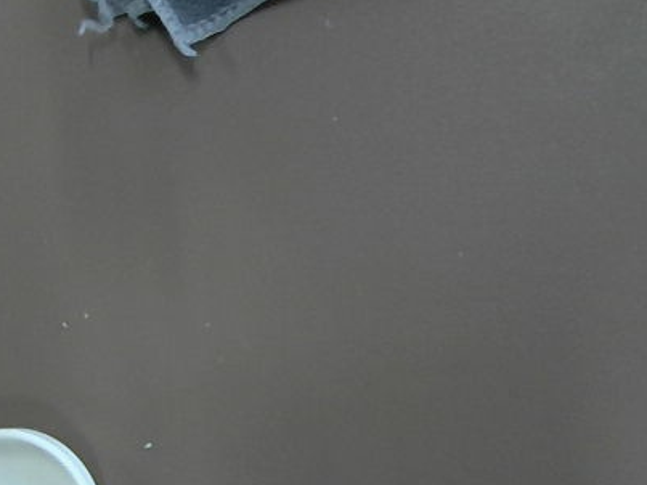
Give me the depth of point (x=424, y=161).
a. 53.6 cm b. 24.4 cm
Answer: b. 24.4 cm
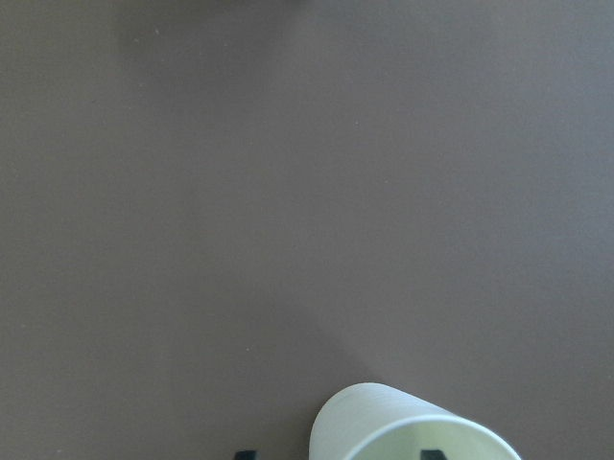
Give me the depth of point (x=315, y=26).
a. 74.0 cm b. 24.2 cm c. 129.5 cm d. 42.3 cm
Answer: b. 24.2 cm
